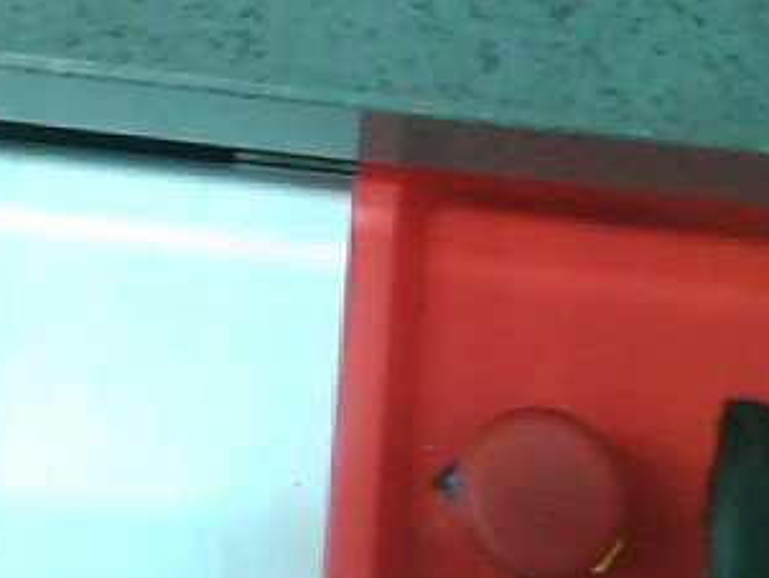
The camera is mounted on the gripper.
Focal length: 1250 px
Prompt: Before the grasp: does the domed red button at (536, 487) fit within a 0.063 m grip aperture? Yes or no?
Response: Yes.

